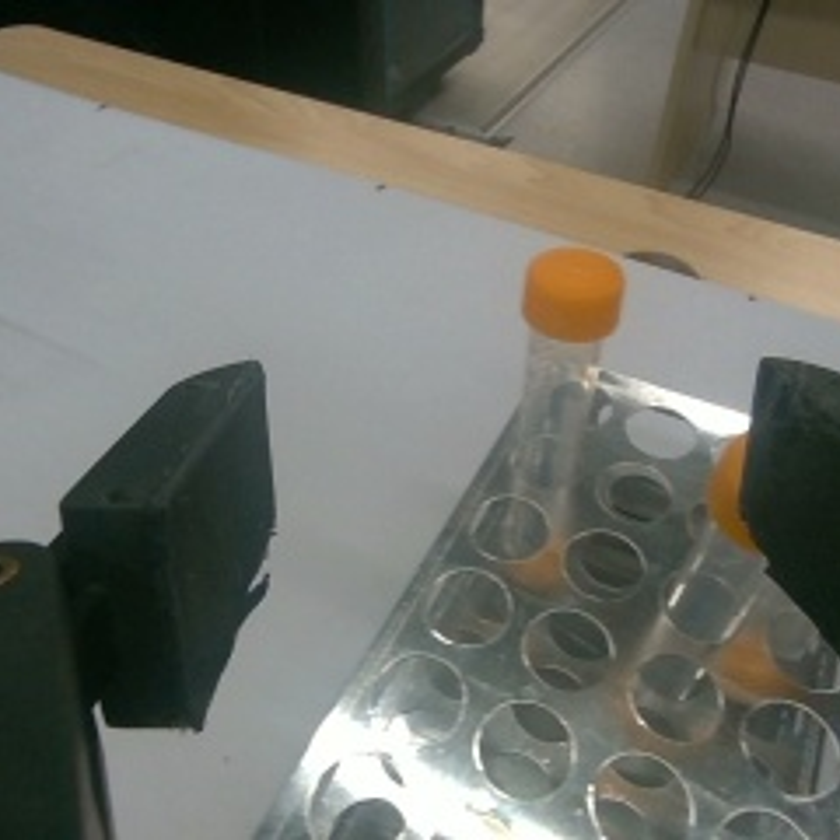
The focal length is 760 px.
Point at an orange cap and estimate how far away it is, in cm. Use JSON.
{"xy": [575, 281], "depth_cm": 15.4}
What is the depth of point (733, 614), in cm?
16.9
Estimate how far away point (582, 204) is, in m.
0.44
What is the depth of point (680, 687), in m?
0.16
